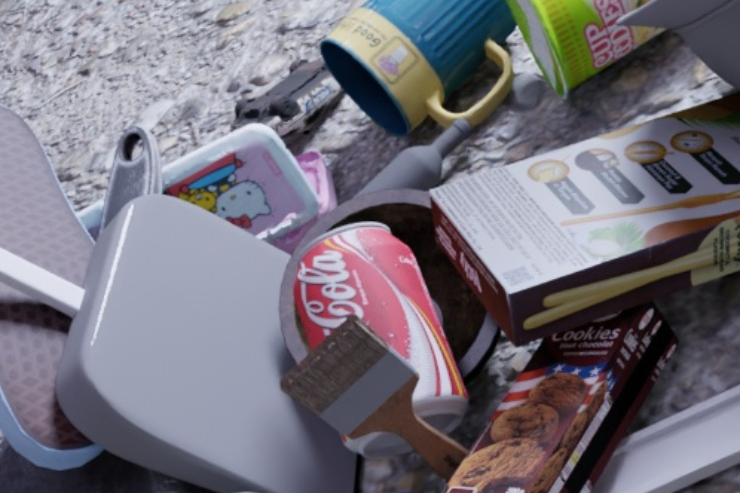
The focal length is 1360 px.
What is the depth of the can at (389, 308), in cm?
67.0
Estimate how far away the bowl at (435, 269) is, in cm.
73.8
